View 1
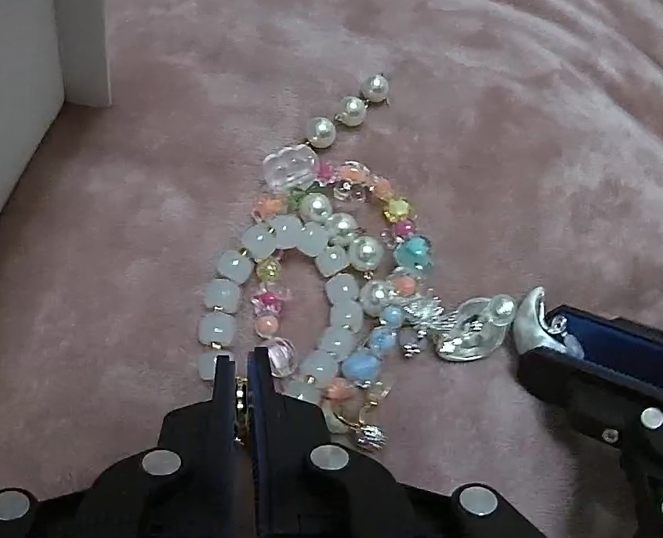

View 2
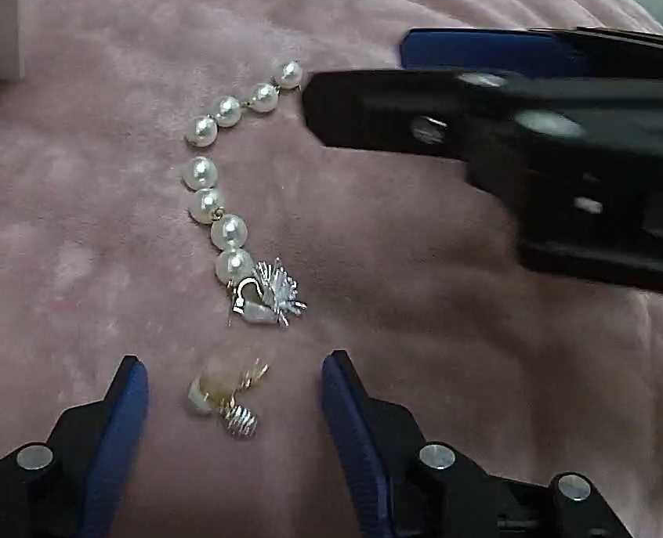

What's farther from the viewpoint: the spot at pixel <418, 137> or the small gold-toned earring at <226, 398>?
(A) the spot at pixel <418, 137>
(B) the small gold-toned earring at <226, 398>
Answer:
(B)
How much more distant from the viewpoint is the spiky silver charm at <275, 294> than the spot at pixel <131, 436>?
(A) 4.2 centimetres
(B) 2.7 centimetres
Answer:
(A)
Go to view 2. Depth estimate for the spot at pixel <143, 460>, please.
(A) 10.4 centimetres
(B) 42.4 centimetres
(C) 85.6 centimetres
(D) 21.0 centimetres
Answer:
(A)
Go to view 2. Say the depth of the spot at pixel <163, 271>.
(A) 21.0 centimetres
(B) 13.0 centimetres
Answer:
(B)
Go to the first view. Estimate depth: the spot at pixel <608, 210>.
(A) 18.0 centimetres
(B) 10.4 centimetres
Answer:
(A)
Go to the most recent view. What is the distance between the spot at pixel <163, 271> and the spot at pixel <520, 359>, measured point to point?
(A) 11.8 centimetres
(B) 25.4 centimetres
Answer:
(A)
